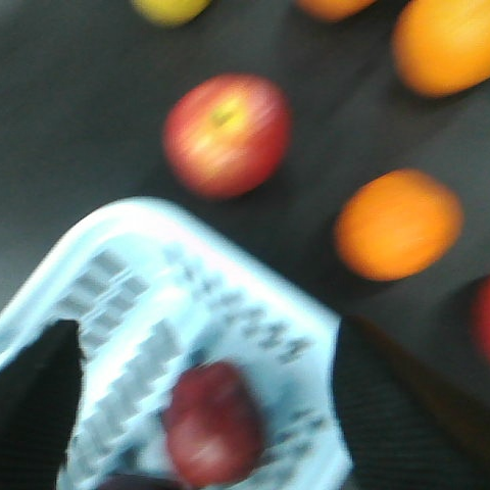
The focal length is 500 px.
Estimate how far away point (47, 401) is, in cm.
9.7
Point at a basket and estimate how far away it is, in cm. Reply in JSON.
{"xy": [136, 218], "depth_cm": 31.3}
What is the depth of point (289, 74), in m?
0.505
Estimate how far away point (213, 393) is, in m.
0.348
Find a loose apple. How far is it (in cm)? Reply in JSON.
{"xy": [227, 134], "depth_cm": 39.3}
